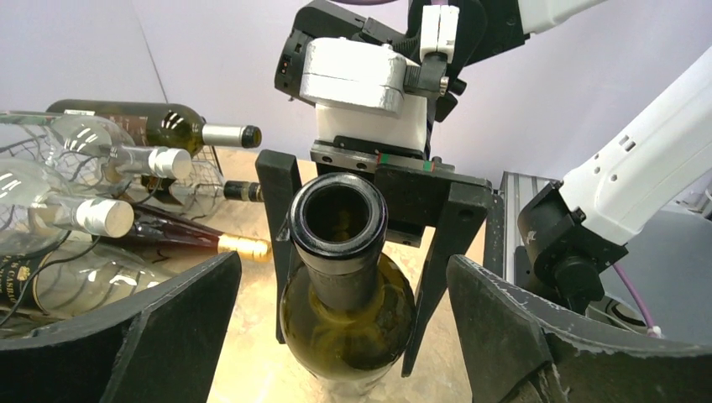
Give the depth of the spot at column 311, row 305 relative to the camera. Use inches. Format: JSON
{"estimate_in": 6.7}

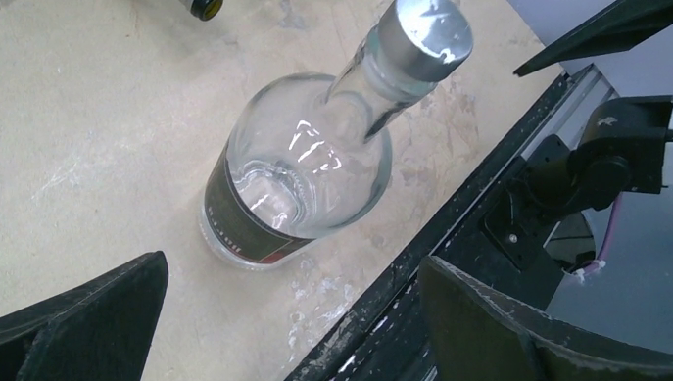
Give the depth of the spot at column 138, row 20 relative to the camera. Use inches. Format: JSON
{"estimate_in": 14.2}

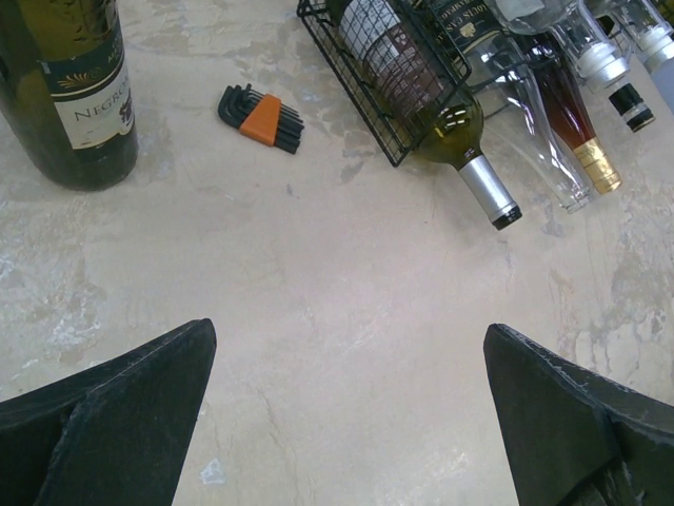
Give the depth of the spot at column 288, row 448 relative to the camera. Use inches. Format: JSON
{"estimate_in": 13.5}

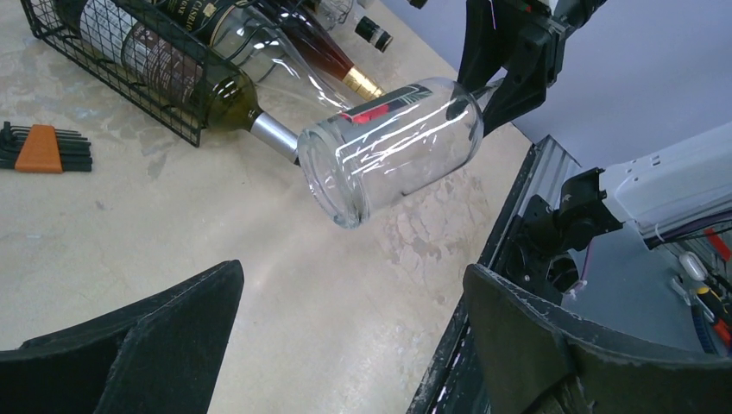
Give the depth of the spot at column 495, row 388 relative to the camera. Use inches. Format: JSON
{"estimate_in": 4.4}

